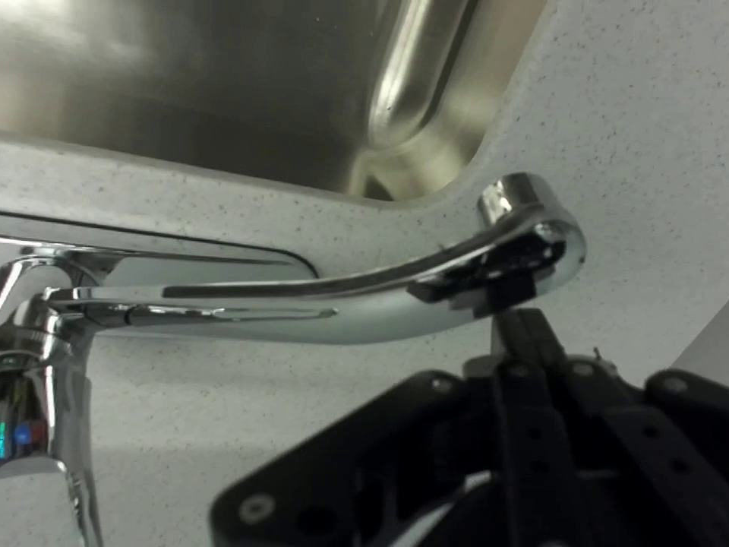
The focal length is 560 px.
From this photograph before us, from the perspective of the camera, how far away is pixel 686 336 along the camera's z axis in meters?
0.420

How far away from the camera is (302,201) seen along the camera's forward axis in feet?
0.935

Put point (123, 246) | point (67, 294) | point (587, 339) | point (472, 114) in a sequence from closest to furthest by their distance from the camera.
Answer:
point (67, 294)
point (123, 246)
point (472, 114)
point (587, 339)

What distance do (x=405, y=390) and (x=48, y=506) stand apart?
144mm

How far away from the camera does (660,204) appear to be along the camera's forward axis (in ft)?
1.079

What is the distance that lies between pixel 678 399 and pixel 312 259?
22.2cm

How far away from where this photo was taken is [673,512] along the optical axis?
75 millimetres

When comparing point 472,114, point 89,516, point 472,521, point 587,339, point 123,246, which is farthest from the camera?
point 587,339

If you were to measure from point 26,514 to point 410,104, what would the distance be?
311 mm

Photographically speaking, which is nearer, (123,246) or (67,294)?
(67,294)

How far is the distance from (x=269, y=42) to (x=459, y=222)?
0.185 m

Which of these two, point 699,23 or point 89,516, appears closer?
point 89,516

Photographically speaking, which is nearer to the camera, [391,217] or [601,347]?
[391,217]

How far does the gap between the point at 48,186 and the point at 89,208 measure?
0.018m

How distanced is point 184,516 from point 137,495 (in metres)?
0.048

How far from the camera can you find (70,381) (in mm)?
227

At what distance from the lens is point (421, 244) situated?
1.033 feet

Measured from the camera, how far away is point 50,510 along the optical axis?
0.192m

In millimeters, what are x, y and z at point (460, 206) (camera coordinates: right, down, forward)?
(53, -37, 303)

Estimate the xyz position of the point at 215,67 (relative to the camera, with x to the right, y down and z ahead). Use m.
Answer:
(-0.098, -0.136, 0.379)

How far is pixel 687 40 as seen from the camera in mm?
265

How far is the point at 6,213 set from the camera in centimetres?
26.5

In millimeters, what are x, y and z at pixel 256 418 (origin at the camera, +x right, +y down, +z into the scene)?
(-72, 98, 383)
